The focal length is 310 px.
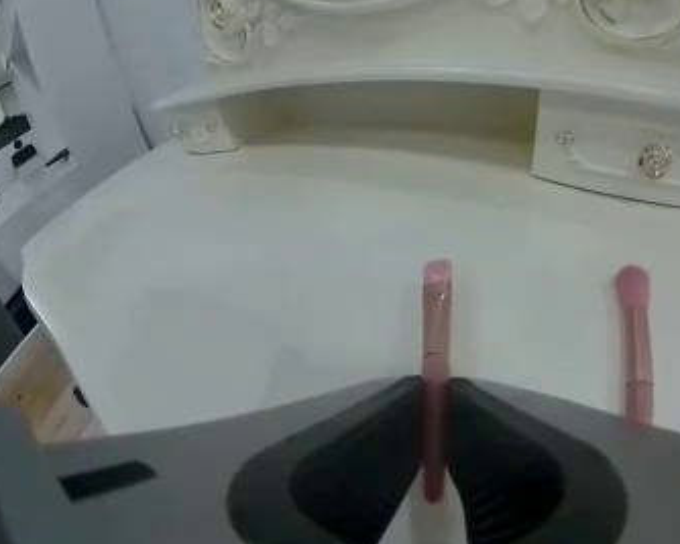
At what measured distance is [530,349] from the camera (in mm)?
119

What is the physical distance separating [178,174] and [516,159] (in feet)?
1.417

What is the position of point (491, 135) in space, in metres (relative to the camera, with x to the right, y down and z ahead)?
(0.154, -0.143, 0.273)

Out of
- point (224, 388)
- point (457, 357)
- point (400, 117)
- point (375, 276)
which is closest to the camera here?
point (457, 357)

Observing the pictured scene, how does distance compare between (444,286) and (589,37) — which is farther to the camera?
(589,37)

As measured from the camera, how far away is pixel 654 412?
3.02 inches

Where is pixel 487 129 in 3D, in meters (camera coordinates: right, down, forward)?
(0.150, -0.151, 0.275)

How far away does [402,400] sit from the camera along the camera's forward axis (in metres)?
0.096

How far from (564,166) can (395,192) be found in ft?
0.449

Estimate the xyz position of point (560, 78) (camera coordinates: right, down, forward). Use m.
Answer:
(0.134, -0.123, 0.136)

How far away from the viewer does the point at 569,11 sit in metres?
0.162

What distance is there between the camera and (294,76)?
0.911ft

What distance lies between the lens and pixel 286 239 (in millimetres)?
233

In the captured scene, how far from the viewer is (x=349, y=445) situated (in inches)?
2.90

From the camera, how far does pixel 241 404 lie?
148mm

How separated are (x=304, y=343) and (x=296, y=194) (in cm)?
15.8

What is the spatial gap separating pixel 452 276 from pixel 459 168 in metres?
0.131

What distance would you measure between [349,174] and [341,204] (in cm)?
5.4

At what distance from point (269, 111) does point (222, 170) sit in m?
0.126

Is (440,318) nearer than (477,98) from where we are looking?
Yes

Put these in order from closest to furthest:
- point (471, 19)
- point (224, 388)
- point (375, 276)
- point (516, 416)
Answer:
point (516, 416) < point (224, 388) < point (375, 276) < point (471, 19)

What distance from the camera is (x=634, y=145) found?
12.9cm

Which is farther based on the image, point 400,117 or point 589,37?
point 400,117
